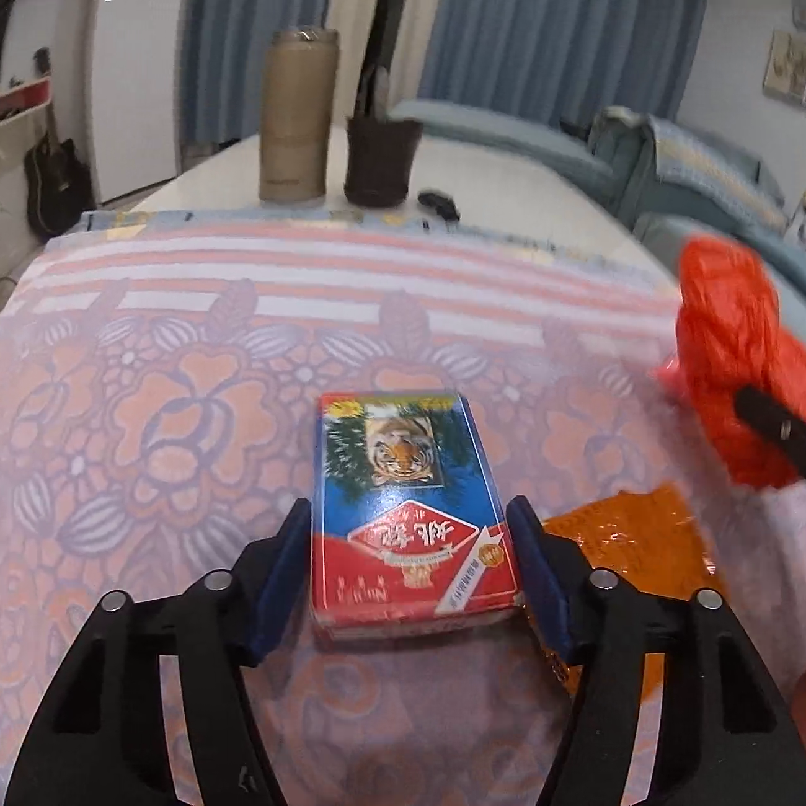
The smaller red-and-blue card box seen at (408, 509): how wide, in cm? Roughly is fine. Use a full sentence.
Measured across, the smaller red-and-blue card box seen at (408, 509) comes to 6 cm.

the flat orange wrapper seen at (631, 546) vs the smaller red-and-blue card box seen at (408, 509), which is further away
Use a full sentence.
Between the flat orange wrapper seen at (631, 546) and the smaller red-and-blue card box seen at (408, 509), the greater distance from the camera belongs to the flat orange wrapper.

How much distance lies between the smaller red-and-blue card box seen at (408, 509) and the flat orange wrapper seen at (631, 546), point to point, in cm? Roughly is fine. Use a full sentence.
The direct distance between the smaller red-and-blue card box seen at (408, 509) and the flat orange wrapper seen at (631, 546) works out to 10 cm.

